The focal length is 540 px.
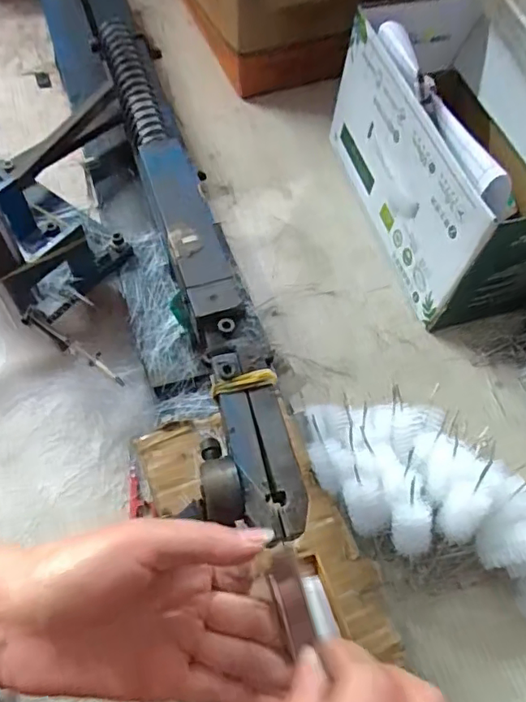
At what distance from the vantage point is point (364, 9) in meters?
0.533

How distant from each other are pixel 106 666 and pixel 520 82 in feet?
1.947

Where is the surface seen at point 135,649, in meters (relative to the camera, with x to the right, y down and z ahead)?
(-0.057, 0.134, 0.227)

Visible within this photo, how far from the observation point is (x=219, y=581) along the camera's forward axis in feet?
0.873

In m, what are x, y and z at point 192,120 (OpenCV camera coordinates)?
(-0.085, -0.267, 0.663)

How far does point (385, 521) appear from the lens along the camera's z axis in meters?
0.361

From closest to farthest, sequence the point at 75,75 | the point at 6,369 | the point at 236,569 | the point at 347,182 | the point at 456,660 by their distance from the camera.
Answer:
the point at 236,569 → the point at 456,660 → the point at 6,369 → the point at 347,182 → the point at 75,75

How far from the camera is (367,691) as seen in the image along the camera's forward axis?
18.5 cm

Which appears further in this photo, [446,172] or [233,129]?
[233,129]

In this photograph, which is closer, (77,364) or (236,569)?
(236,569)

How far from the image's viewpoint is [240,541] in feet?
0.792

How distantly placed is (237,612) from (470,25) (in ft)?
1.897

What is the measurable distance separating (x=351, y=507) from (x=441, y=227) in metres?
0.249

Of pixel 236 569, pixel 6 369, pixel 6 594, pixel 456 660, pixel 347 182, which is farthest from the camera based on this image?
pixel 347 182

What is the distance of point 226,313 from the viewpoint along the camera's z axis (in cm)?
32.8

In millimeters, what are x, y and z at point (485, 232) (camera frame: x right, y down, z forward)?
(163, -84, 419)

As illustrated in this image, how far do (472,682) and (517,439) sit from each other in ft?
0.671

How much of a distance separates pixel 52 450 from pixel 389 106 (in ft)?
1.382

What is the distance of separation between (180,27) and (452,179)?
49.8cm

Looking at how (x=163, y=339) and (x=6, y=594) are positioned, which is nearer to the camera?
(x=6, y=594)

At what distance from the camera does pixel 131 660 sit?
22.7 centimetres

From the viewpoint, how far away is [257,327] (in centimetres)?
45.3

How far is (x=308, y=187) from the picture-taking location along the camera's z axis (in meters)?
0.611
